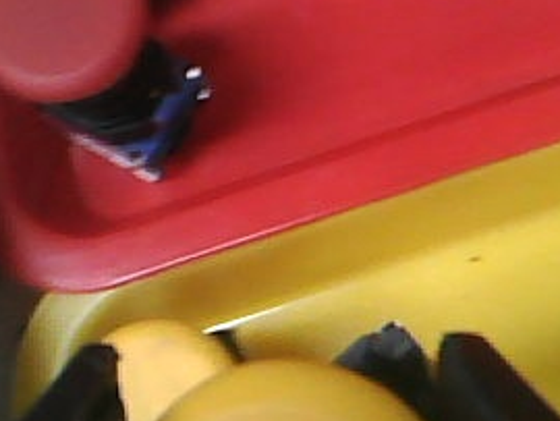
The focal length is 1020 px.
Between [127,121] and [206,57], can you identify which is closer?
[127,121]

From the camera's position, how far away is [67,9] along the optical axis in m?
0.22

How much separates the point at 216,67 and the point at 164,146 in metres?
0.04

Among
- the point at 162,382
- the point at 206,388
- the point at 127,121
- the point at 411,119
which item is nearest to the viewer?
the point at 206,388

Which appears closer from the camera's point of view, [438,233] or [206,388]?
[206,388]

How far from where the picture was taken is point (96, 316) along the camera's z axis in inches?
9.97

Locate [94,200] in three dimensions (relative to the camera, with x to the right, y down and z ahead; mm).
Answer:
(-52, -3, 286)

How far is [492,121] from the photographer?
9.83 inches

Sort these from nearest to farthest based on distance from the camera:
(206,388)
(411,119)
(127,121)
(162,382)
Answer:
(206,388)
(162,382)
(127,121)
(411,119)

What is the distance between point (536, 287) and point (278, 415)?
0.598 feet

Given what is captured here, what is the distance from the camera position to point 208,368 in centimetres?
20.2

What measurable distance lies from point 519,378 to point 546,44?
0.20m

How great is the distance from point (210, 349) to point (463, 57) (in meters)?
0.12

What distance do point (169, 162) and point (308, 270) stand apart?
0.05 meters

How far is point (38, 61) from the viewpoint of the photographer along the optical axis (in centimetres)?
21.9

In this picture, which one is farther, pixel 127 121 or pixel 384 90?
pixel 384 90

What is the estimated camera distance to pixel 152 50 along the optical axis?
0.829ft

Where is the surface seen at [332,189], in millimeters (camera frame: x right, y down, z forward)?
(13, -5, 250)

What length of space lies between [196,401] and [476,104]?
0.608 feet

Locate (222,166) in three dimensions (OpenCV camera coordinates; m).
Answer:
(-0.016, -0.012, 0.285)

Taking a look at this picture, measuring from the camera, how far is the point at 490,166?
24.8cm

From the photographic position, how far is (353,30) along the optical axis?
0.29 meters

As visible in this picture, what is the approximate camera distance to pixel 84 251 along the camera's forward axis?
25.4 cm
